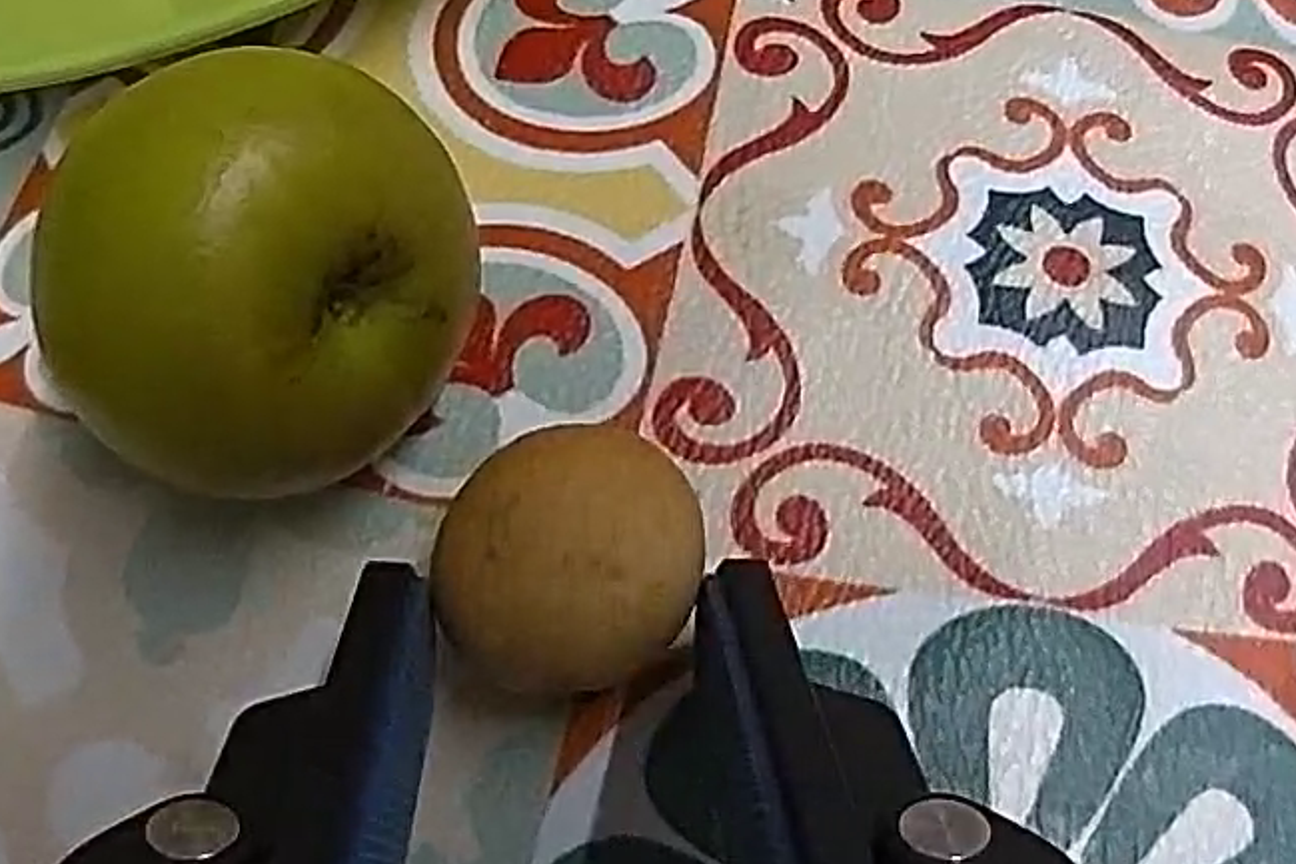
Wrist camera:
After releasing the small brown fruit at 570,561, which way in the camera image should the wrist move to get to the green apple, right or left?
left

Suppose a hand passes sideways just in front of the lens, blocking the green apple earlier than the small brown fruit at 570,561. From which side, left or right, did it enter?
left

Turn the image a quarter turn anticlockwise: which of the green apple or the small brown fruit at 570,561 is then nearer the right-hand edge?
the small brown fruit

